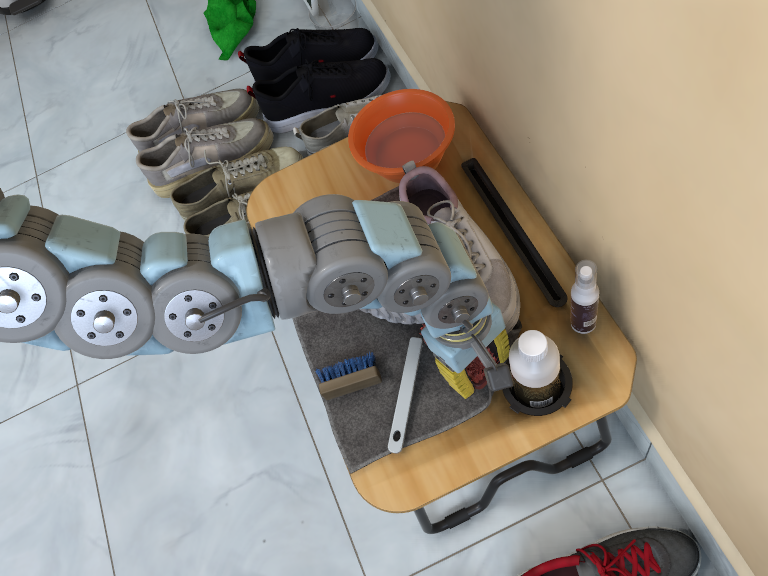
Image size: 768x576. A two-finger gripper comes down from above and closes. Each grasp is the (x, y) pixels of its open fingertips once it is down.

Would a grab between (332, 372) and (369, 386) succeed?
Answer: No

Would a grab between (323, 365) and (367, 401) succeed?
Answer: Yes

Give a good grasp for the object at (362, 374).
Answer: [[350, 355], [363, 400]]

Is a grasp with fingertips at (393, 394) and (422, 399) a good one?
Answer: Yes

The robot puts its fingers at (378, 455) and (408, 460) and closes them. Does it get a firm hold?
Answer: No

